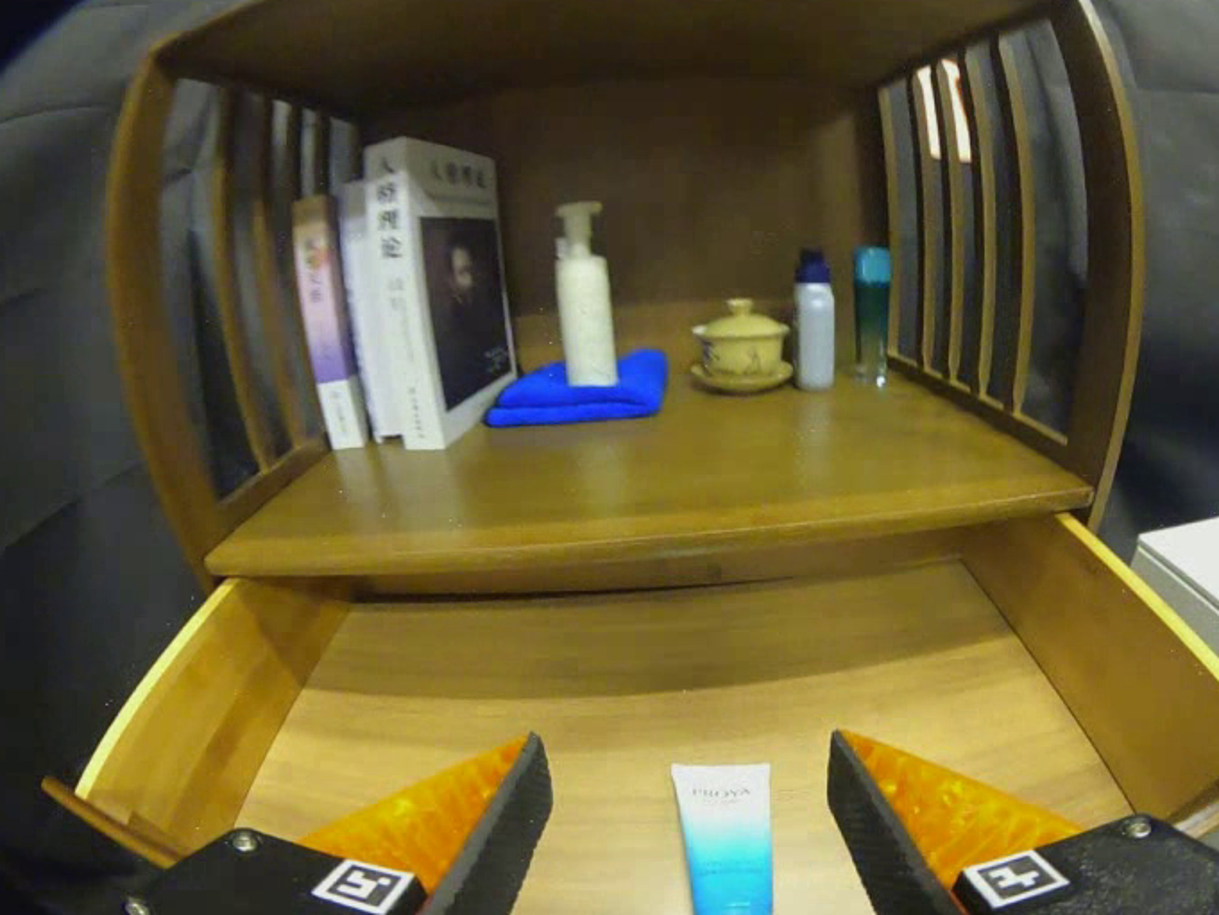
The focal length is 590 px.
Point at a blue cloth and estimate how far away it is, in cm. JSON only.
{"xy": [541, 400], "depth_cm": 44.2}
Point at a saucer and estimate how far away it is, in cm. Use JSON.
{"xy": [779, 373], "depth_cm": 48.2}
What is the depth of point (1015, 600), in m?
0.338
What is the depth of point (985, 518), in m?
0.281
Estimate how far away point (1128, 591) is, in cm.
23.0
